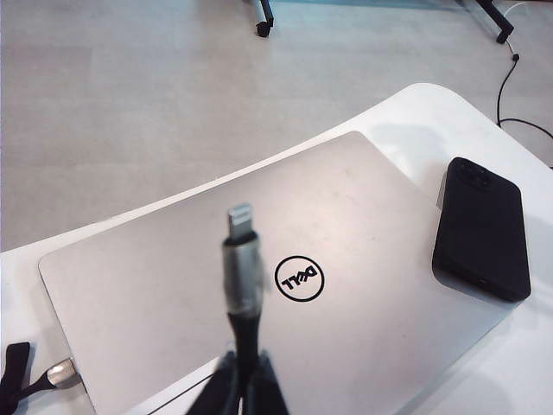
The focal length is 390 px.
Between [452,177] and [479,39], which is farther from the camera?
[479,39]

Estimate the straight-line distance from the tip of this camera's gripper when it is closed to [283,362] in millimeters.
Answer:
190

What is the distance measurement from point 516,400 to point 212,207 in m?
0.282

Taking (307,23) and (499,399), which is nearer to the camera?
(499,399)

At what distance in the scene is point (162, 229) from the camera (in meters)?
0.320

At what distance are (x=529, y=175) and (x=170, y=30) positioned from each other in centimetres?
162.3

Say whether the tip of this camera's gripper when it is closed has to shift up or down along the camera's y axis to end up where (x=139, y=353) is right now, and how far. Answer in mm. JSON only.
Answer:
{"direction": "down", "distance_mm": 58}

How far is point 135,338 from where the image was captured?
267mm

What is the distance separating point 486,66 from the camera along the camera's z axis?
1889mm

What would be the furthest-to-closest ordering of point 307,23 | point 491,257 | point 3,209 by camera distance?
1. point 307,23
2. point 3,209
3. point 491,257

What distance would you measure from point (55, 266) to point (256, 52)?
1568mm

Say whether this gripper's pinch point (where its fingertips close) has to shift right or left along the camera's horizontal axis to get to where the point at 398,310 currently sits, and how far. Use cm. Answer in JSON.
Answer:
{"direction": "right", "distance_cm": 9.9}

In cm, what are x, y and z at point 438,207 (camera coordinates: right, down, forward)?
(15.8, -0.2, 40.3)

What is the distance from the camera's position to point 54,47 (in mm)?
1507

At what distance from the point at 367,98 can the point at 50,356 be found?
60.40 inches

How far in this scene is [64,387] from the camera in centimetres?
26.0

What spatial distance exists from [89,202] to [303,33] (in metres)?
1.244

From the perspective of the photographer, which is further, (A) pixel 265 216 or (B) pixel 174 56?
(B) pixel 174 56

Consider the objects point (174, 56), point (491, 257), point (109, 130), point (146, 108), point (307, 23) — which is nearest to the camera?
point (491, 257)

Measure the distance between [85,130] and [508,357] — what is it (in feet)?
4.356

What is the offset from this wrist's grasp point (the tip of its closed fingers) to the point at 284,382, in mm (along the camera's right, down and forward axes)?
(10, 79, 170)

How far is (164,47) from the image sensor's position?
1613 mm

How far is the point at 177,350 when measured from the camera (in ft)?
0.874

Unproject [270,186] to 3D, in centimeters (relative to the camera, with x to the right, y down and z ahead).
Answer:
(-1.3, -2.1, 36.3)

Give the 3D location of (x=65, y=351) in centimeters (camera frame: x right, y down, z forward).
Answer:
(-15.3, 10.0, 27.5)

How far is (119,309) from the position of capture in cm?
27.7

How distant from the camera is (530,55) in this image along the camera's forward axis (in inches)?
79.40
